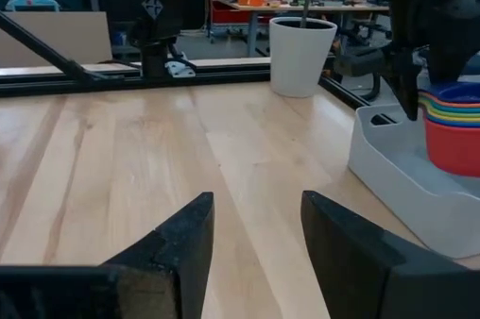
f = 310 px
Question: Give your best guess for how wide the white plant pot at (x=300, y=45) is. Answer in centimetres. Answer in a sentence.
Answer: Measured across, the white plant pot at (x=300, y=45) comes to 10.5 centimetres.

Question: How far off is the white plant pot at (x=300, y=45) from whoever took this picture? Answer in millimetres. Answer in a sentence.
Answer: From where the picture was taken, the white plant pot at (x=300, y=45) is about 563 millimetres away.

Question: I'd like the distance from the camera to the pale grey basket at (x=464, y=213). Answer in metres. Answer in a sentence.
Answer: From the viewpoint of this photo, the pale grey basket at (x=464, y=213) is 0.272 metres away.

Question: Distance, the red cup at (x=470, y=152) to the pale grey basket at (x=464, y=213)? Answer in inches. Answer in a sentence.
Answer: The 3D distance between the red cup at (x=470, y=152) and the pale grey basket at (x=464, y=213) comes to 2.2 inches.

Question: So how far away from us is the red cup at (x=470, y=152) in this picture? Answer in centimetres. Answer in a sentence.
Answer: From where the picture was taken, the red cup at (x=470, y=152) is about 27.9 centimetres away.

